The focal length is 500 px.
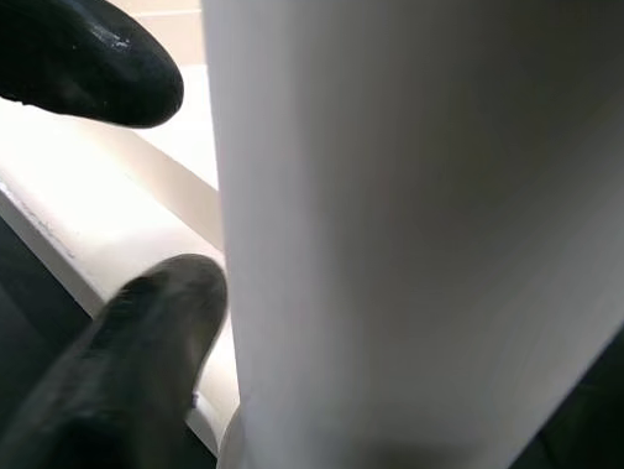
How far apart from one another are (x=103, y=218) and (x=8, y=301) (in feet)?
0.155

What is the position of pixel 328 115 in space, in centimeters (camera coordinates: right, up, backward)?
(0.2, 1.2, -4.8)

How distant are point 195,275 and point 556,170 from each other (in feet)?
0.186

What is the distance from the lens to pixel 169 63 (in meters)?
0.110

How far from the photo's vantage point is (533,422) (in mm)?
66

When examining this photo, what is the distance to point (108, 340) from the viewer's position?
0.212 feet

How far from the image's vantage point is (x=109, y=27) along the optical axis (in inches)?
4.03

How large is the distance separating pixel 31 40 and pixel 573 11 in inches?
4.12

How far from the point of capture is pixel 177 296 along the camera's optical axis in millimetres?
75

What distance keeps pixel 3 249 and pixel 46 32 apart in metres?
0.110

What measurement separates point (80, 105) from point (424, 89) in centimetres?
8.9

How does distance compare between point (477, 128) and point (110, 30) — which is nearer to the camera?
point (477, 128)

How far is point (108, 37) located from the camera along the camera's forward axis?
0.102 m

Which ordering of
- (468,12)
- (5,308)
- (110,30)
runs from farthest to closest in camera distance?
1. (5,308)
2. (110,30)
3. (468,12)

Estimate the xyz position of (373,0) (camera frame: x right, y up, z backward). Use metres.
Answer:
(0.005, 0.020, -0.041)

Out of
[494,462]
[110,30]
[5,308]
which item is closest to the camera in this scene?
[494,462]

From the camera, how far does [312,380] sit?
62 millimetres

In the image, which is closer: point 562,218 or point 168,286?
point 562,218

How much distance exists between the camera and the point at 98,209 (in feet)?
0.664

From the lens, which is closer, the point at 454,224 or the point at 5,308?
the point at 454,224

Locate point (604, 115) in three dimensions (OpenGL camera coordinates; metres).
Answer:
(0.026, 0.011, -0.044)

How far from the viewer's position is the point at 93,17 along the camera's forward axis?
0.101m
